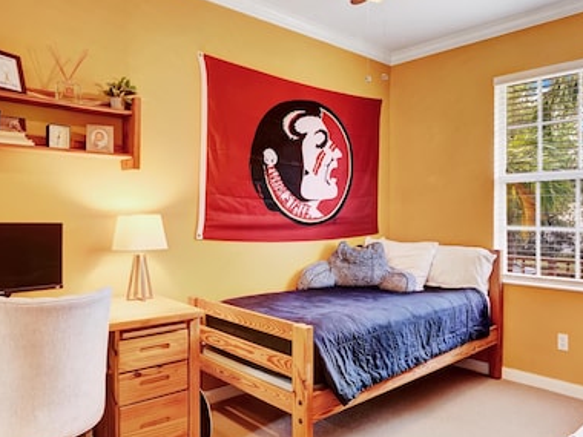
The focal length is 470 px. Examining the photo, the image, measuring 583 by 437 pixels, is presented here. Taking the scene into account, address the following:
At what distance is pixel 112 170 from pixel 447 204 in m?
2.61

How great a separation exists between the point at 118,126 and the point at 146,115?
0.64 feet

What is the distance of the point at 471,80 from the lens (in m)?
3.72

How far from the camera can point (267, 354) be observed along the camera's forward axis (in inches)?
96.2

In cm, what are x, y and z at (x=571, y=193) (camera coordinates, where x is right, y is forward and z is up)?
(202, 321, 18)

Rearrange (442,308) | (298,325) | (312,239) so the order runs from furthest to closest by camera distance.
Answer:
(312,239), (442,308), (298,325)

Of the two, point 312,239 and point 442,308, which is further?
point 312,239

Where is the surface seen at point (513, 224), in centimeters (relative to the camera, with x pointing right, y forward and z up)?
(175, 354, -5)

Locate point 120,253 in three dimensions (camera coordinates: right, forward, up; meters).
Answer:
(-1.00, 2.84, -0.21)

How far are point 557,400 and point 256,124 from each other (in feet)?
9.35

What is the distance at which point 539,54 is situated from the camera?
3.33 meters

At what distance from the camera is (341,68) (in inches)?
157

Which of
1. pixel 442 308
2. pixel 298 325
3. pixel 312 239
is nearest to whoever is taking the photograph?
pixel 298 325

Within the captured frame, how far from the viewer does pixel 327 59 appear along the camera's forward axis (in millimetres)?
3882

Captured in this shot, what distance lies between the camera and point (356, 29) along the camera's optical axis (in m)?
3.82

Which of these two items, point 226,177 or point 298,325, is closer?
point 298,325

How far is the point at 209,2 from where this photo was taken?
3.19m

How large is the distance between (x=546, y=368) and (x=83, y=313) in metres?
3.10

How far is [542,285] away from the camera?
3.31 metres

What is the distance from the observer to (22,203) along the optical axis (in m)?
2.52

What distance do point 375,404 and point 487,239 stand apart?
1544 mm

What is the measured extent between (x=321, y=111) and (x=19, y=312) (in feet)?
8.75

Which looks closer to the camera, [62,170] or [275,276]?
[62,170]
